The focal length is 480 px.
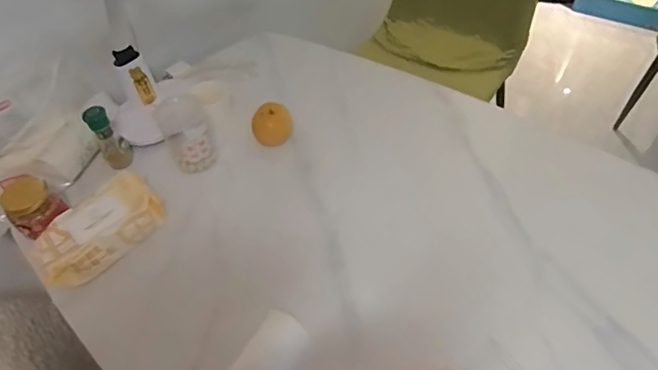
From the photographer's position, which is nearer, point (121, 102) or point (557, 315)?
point (557, 315)

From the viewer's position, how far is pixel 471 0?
1500mm

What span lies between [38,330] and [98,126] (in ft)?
1.244

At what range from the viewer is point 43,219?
0.808 m

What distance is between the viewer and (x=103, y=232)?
0.769 m

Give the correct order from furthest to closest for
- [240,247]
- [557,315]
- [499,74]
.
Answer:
[499,74]
[240,247]
[557,315]

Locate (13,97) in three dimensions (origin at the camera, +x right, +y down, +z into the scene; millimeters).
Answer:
(-554, -153, 839)

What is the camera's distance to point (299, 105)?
938 millimetres

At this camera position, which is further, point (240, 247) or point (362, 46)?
point (362, 46)

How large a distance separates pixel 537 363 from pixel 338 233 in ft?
1.153

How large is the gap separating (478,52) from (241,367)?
123.9 centimetres

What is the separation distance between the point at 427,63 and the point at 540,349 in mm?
1081

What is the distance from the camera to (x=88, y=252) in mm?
752

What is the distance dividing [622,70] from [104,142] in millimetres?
2307

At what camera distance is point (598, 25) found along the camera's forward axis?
7.794 ft

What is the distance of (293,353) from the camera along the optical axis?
673 millimetres

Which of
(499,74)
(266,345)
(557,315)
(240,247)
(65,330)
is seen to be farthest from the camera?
(499,74)

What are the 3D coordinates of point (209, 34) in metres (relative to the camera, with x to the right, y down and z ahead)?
(-0.295, -0.371, 1.201)

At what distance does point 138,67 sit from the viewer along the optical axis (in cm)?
94.0

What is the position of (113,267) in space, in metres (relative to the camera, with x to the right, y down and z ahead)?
(-0.353, 0.136, 0.781)

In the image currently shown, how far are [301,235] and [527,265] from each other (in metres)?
0.366

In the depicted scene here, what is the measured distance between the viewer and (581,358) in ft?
2.191
